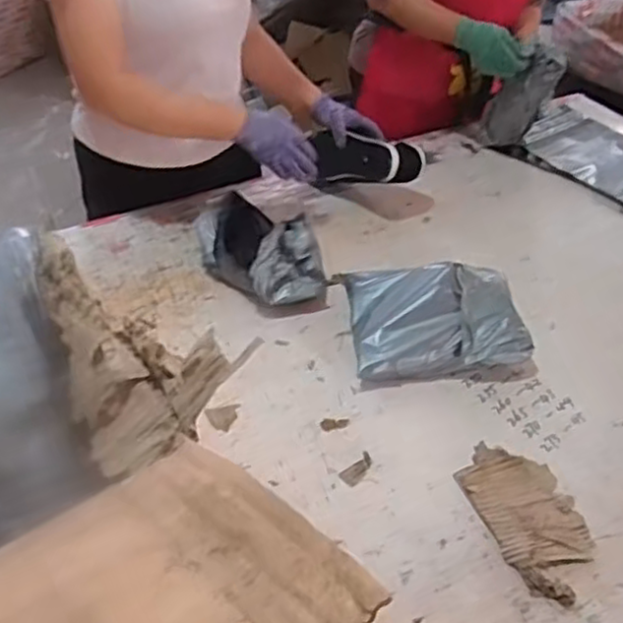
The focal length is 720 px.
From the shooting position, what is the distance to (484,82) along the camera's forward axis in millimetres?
1641

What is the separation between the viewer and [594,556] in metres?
0.828

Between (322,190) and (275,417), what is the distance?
63.3 centimetres

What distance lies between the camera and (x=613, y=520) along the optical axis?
0.873m

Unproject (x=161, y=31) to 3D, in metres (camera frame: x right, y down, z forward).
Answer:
(-0.241, -0.450, 1.200)

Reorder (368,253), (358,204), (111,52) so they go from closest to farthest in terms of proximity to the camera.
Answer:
1. (111,52)
2. (368,253)
3. (358,204)

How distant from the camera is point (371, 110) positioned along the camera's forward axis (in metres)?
1.740

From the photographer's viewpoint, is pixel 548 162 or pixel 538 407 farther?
pixel 548 162

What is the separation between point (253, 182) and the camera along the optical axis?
1506 millimetres

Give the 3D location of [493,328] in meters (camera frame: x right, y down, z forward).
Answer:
(0.271, 0.026, 1.062)

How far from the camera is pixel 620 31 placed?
2239mm

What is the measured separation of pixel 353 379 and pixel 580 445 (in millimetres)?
329

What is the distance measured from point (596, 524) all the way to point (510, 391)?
0.800 ft

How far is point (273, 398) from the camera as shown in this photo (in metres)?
1.013

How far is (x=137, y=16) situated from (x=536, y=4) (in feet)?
3.221

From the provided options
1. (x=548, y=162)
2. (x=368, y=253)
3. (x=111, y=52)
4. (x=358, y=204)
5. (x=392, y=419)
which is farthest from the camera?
(x=548, y=162)

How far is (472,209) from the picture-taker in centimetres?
147.8

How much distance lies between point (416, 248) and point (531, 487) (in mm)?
517

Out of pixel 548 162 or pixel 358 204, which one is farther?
pixel 548 162

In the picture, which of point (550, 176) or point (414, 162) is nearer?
point (414, 162)

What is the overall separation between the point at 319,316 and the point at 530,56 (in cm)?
68.9

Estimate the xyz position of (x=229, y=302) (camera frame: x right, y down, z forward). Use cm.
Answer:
(-13.3, -1.3, 117.6)

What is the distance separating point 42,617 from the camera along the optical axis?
0.845 ft
